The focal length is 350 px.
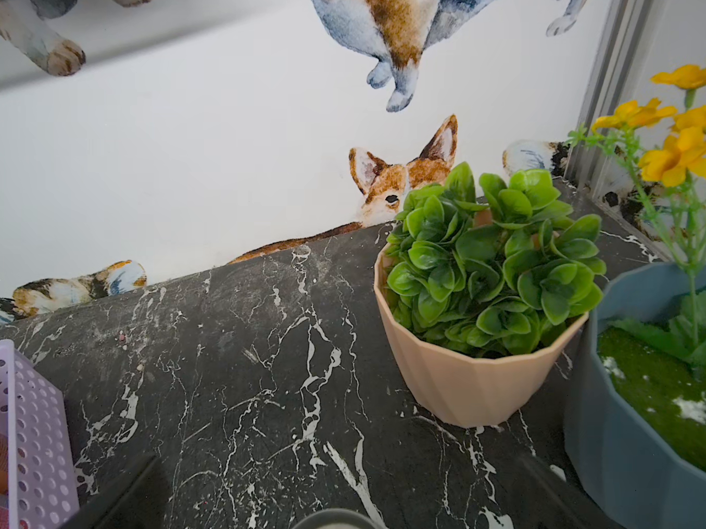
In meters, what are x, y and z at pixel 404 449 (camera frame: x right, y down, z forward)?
(0.042, 0.143, 0.287)

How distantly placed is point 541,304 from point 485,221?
0.183 ft

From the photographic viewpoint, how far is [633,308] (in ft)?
0.77

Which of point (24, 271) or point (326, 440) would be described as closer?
point (326, 440)

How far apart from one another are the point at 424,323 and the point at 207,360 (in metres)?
0.26

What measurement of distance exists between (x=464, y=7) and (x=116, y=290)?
57.7cm

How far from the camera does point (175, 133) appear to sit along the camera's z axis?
1.321ft

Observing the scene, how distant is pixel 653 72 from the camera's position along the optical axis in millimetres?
398

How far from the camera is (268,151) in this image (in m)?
0.43

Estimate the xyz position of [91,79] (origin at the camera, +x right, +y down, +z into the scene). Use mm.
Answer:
(-272, -179, 355)

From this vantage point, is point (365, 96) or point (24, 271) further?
point (24, 271)

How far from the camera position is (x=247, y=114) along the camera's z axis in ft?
1.33

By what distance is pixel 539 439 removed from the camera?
10.90 inches

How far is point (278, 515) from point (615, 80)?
1.795 feet

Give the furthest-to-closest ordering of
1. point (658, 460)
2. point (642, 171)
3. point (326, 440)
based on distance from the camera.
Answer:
point (326, 440), point (642, 171), point (658, 460)

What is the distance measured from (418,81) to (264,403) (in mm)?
373

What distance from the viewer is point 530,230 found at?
21.4cm

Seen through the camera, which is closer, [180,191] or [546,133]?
[180,191]

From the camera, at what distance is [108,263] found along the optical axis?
0.49 metres

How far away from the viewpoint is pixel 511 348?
21.4 cm

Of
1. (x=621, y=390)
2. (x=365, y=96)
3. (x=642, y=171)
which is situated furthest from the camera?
(x=365, y=96)

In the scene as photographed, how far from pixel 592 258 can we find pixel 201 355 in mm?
370

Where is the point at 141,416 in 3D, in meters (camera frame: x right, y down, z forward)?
(-0.216, 0.145, 0.345)
